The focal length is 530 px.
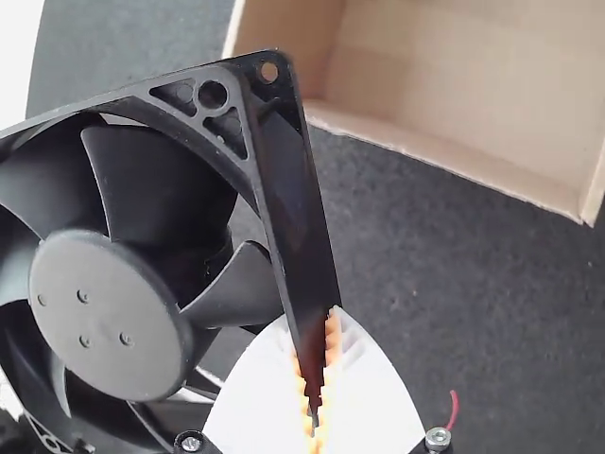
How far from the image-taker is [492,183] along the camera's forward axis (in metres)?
0.178

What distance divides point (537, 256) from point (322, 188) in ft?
0.444

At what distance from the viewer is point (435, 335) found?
295 millimetres

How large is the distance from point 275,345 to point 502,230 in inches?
7.01

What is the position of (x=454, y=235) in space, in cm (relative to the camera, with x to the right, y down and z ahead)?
(8.0, -0.1, 27.9)

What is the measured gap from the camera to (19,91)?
0.499m

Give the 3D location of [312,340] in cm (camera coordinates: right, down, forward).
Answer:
(0.1, 2.6, 13.1)

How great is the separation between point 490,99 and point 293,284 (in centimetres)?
18.4

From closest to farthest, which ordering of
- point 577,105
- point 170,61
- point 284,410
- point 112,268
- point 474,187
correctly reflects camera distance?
point 284,410 → point 112,268 → point 577,105 → point 474,187 → point 170,61

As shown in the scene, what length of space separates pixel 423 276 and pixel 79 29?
38.9cm

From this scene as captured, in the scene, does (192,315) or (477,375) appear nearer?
(192,315)

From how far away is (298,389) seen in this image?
116mm

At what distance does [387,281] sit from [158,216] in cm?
19.3

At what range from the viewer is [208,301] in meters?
0.137

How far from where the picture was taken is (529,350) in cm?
26.5

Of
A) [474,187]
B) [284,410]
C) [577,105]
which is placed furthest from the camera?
[474,187]

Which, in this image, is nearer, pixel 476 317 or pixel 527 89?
pixel 527 89

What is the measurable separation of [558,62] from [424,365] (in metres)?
0.194

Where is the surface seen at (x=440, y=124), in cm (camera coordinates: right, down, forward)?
(7.1, -6.2, 27.0)

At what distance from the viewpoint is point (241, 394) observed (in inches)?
4.45

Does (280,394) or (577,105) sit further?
(577,105)

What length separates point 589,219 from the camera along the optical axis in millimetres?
159

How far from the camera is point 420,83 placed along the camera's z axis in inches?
10.69
